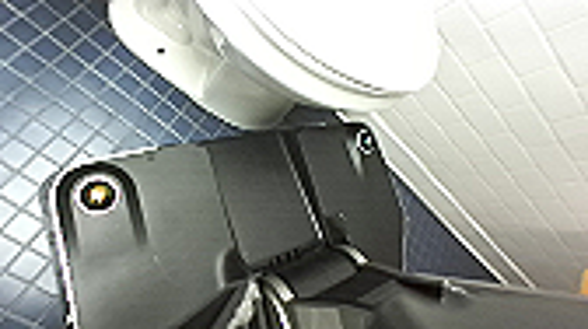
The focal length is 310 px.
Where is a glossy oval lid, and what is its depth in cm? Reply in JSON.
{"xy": [369, 36], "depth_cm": 50.0}
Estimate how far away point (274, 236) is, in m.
0.580
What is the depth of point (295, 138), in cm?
64.3
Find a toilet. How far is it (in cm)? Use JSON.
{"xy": [257, 54], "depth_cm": 46.3}
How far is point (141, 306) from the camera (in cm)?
42.5
